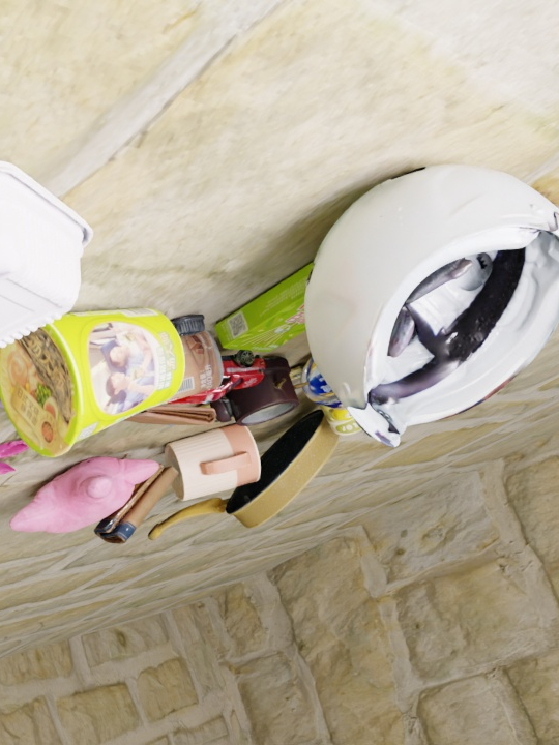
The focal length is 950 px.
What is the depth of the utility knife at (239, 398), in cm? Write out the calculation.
Opposite edges: (189, 406), (298, 401)
True size parallel to the image plane ≈ 13.0 cm
Apparent size = √((298 − 189)² + (406 − 401)²) = 109 px
Distance = focal length × true size / apparent size = 950 × 13.0 / 109 = 113.3 cm
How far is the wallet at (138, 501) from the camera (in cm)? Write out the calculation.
Opposite edges: (104, 540), (175, 469)
True size parallel to the image plane ≈ 12.9 cm
Apparent size = √((175 − 104)² + (540 − 469)²) = 100 px
Distance = focal length × true size / apparent size = 950 × 12.9 / 100 = 122.5 cm
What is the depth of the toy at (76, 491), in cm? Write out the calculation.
Opposite edges: (25, 532), (145, 459)
True size parallel to the image plane ≈ 17.6 cm
Apparent size = √((145 − 25)² + (532 − 459)²) = 140 px
Distance = focal length × true size / apparent size = 950 × 17.6 / 140 = 119.4 cm
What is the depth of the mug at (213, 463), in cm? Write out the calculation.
Opposite edges: (173, 484), (260, 457)
True size parallel to the image plane ≈ 11.8 cm
Apparent size = √((260 − 173)² + (484 − 457)²) = 91 px
Distance = focal length × true size / apparent size = 950 × 11.8 / 91 = 123.2 cm
